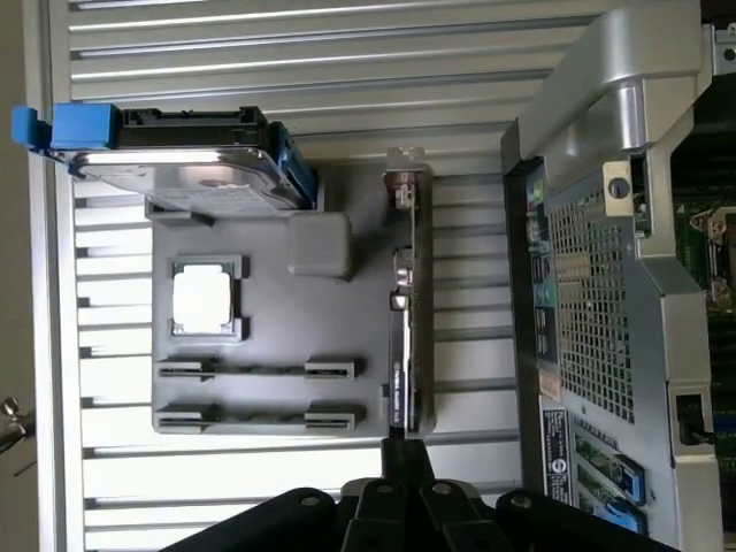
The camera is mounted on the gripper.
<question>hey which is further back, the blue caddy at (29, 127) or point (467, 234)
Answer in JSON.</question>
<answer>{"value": "point (467, 234)"}</answer>
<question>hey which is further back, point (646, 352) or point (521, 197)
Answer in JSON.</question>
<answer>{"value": "point (521, 197)"}</answer>
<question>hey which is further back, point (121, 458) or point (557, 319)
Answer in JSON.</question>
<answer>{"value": "point (121, 458)"}</answer>
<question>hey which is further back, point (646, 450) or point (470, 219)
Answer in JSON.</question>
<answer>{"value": "point (470, 219)"}</answer>
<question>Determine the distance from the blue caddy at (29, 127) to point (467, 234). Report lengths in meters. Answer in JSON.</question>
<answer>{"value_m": 0.277}</answer>
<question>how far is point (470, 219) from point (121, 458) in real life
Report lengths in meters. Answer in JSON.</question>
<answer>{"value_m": 0.336}</answer>
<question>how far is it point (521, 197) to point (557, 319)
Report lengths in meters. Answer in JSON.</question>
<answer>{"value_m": 0.097}</answer>
